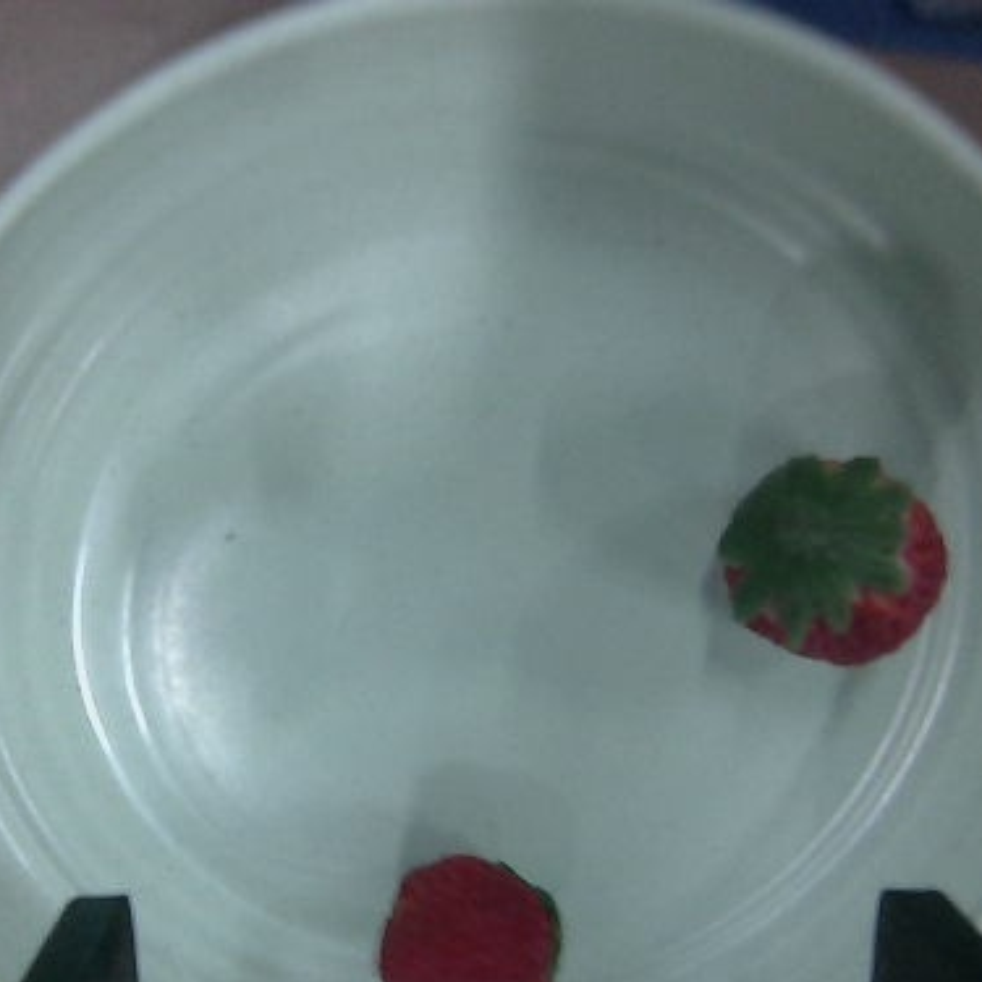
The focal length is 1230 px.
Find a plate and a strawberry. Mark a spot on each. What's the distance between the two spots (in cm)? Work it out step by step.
Plate: pixel (307, 451), depth ≈ 18.8 cm
Strawberry: pixel (831, 551), depth ≈ 17.5 cm
Gap across the image ≈ 7.8 cm
Depth gap = 18.8 - 17.5 = 1.3 cm
Distance = √(gap across the image² + depth gap²) = √(7.8² + 1.3²) = 7.9 cm
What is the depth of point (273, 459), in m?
0.188
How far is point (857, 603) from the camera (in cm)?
17.5
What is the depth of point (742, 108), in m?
0.160
